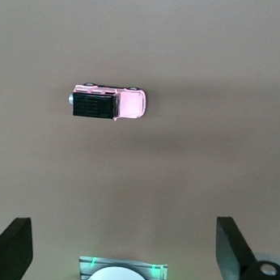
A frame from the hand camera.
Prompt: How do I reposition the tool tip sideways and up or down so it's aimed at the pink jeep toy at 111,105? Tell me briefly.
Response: Roughly 1.8 inches to the left and 1.2 inches up.

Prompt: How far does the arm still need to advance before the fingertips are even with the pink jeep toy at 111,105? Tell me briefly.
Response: Estimated 14.4 inches.

